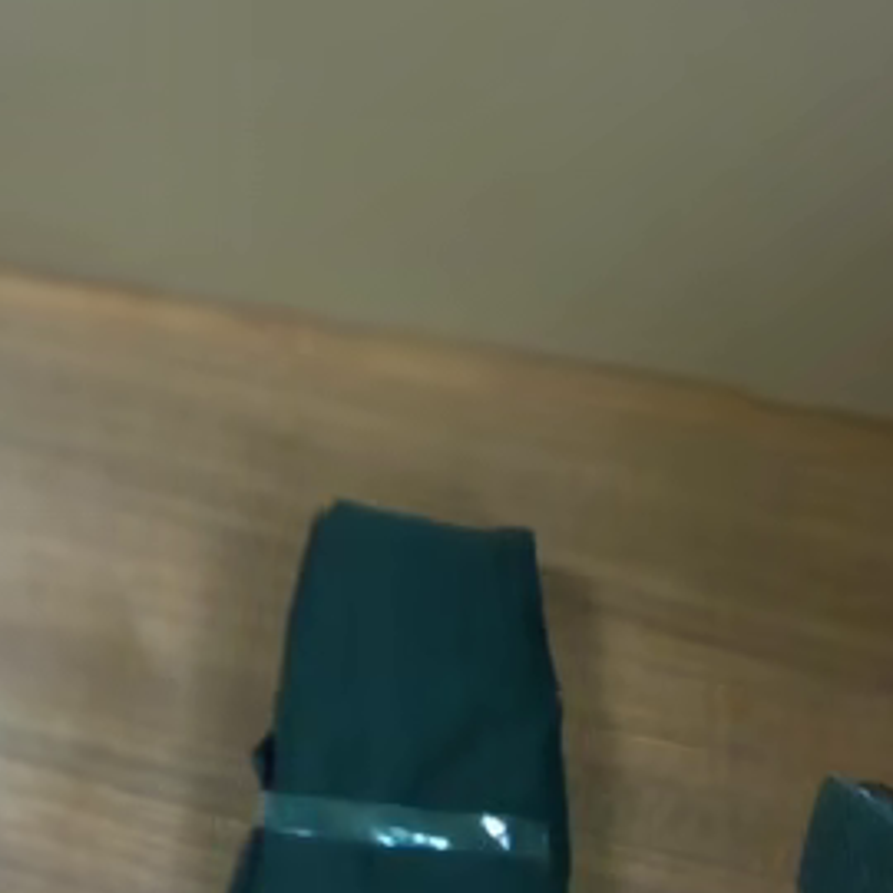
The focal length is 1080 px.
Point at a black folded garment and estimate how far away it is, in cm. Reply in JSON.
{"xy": [405, 772], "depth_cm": 37.2}
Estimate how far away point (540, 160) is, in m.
0.41
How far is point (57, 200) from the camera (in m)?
0.48
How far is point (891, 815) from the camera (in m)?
0.08
